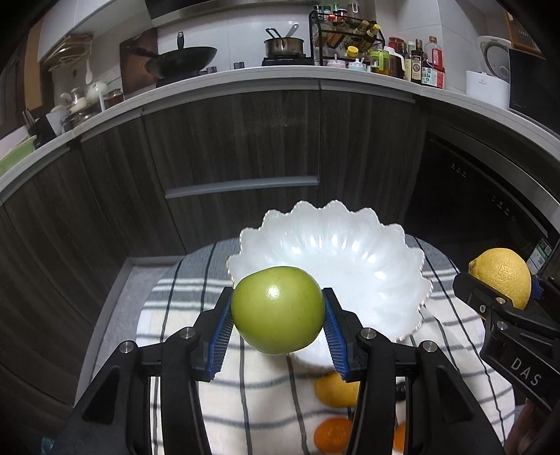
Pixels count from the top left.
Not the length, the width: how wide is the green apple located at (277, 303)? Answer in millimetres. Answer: Close to 43 mm.
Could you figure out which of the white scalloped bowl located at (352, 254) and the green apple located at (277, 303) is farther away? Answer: The white scalloped bowl.
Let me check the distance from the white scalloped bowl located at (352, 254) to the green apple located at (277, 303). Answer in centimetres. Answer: Just about 30.2 cm.
